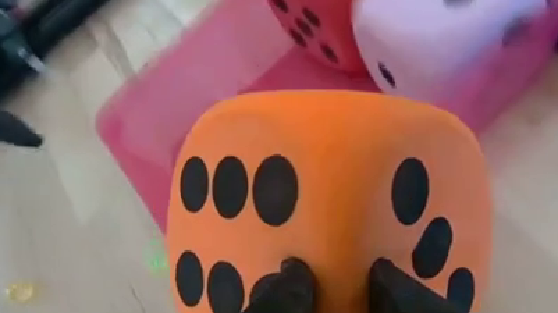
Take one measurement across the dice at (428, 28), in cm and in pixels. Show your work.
Real size ~ 8.3 cm
Edge pixels: (355, 28), (522, 28)
Apparent size = 522 - 355 = 167 px
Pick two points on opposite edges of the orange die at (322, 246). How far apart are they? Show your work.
Real size ~ 9.8 cm
Edge pixels: (167, 246), (489, 246)
Apparent size = 489 - 167 = 322 px
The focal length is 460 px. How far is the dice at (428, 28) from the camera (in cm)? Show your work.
Distance = focal length * real size / apparent size = 460 * 8.3 / 167 = 22.9 cm
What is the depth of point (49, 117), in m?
0.446
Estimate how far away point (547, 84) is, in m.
0.269
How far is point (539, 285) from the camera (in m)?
0.226
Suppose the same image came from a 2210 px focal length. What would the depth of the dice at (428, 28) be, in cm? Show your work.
Distance = focal length * real size / apparent size = 2210 * 8.3 / 167 = 109.8 cm
